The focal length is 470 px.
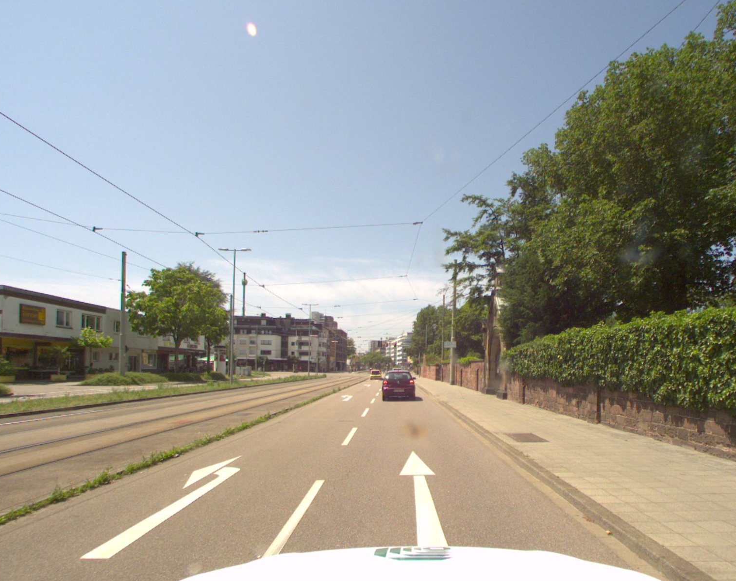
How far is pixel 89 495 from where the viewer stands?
5730mm

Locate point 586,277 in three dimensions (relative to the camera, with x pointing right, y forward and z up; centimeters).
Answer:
(694, 1459, 40)

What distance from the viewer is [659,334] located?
8.19 meters

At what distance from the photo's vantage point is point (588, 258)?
15.4 m

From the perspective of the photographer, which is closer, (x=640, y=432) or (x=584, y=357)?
(x=640, y=432)

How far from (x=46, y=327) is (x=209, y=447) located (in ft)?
127

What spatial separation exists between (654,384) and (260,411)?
12419 millimetres

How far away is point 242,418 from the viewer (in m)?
14.1

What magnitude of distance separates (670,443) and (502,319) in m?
11.9

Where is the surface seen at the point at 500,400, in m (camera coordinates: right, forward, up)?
(5.77, 19.37, -4.65)

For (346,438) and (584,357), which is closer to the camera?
(346,438)

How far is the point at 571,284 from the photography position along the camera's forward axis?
18.5m

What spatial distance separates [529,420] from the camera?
38.9 ft

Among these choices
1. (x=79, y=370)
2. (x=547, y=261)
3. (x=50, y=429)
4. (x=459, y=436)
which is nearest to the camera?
(x=459, y=436)

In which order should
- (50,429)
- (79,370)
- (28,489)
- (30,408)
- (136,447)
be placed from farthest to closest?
(79,370), (30,408), (50,429), (136,447), (28,489)

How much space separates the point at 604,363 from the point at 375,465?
6.46 m

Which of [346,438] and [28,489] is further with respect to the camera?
[346,438]

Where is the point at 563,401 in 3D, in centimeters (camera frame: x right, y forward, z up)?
(603, 1362, -331)

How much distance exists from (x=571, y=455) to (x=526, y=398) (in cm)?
1106

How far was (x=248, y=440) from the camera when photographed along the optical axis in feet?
33.2

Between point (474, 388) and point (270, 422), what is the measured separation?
18.7 m

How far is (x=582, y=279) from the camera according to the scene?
47.6 feet

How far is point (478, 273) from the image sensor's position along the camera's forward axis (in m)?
26.7
